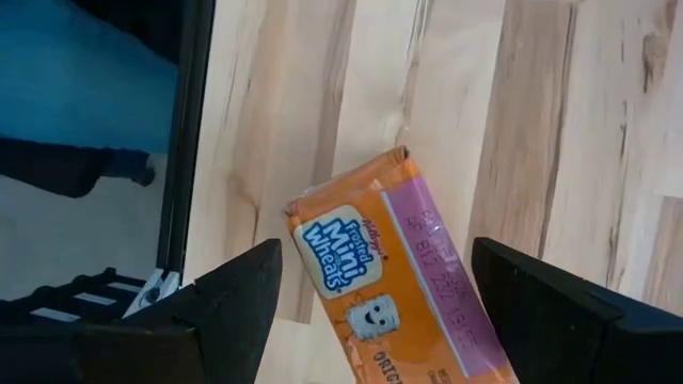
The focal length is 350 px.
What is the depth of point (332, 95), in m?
0.22
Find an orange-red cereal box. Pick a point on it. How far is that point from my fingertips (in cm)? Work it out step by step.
Where the fingertips would meet: pixel (381, 251), depth ≈ 10.9 cm
Orange-red cereal box: pixel (397, 280), depth ≈ 9.4 cm
Forward = object depth − fingertip depth = 9.4 − 10.9 = -1.5 cm
Right of the fingertips ≈ 0.3 cm
Down from the fingertips ≈ 0.5 cm
Distance = √(forward² + right² + down²) = √((-1.5)² + 0.3² + 0.5²) = 1.6 cm
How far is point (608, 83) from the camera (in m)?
0.19
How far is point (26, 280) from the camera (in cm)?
127.8
